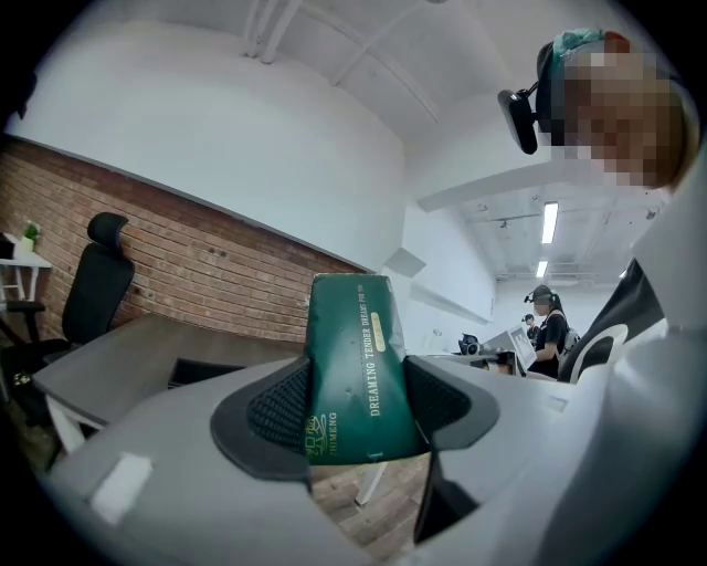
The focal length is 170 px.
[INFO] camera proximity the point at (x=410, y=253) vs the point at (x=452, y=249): point at (x=410, y=253)
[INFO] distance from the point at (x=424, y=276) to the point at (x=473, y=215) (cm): 178
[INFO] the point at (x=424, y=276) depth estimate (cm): 173
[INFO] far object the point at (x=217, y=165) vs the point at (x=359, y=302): point at (x=217, y=165)
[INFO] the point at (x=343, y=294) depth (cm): 11
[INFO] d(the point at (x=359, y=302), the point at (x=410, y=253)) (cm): 124
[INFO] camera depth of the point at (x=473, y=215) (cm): 238
